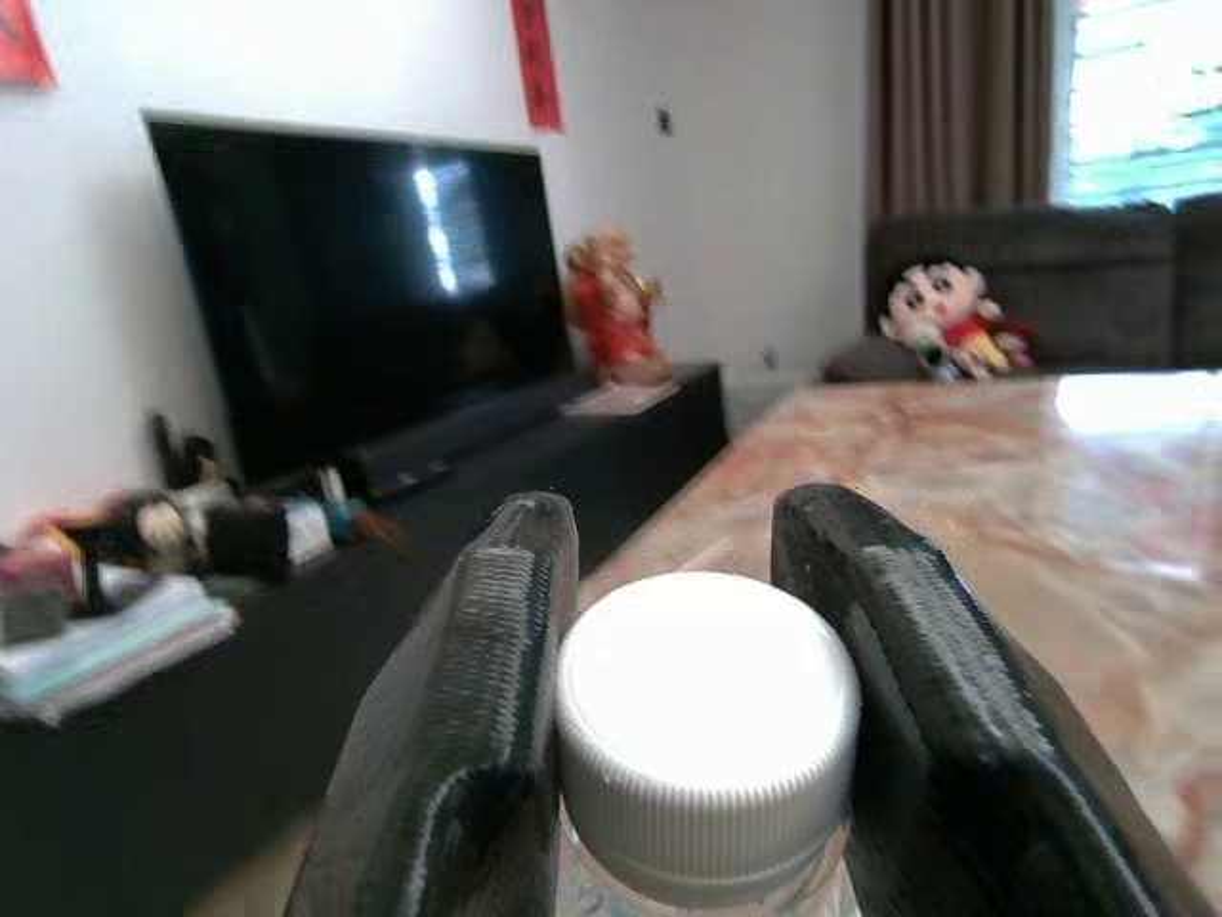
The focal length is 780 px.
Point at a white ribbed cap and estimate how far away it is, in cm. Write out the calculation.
Pixel: (711, 707)
Endpoints: (560, 740), (854, 740)
Span in pixels = 854 - 560 = 294 px
True span ≈ 2.4 cm
Depth = focal length · true span / span in pixels = 780 · 2.4 / 294 = 6.4 cm
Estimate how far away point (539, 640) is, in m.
0.06
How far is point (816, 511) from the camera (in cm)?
8.6
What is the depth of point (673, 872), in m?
0.06
